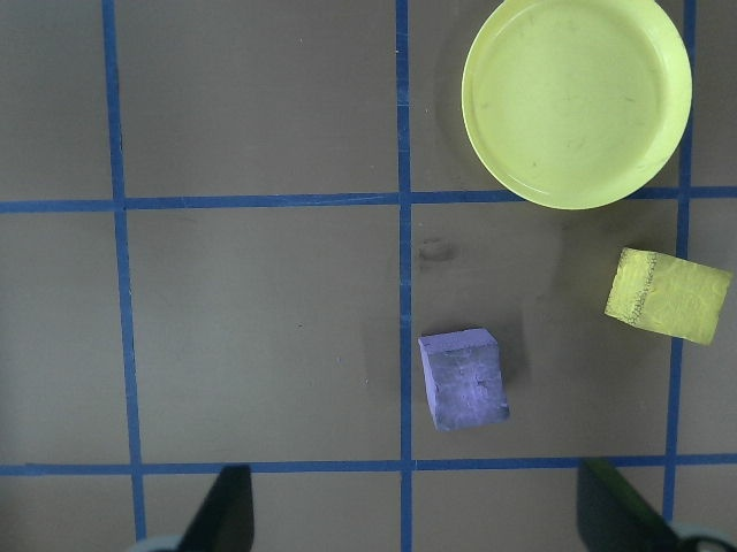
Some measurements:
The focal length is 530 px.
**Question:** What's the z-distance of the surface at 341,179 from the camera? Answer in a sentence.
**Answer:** From where the picture was taken, the surface at 341,179 is about 44.7 cm away.

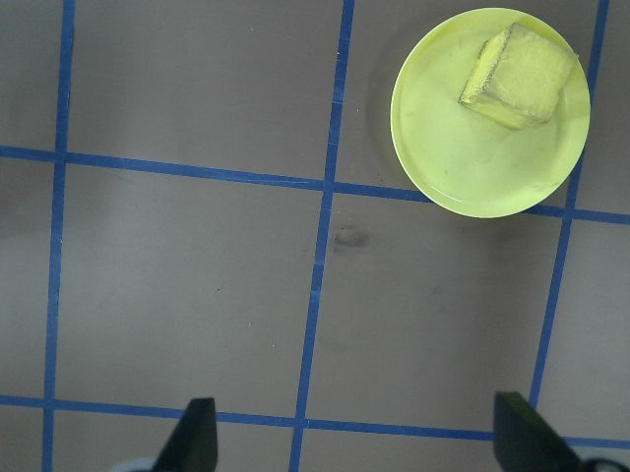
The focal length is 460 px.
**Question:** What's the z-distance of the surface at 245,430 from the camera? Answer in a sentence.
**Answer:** From where the picture was taken, the surface at 245,430 is about 45.2 cm away.

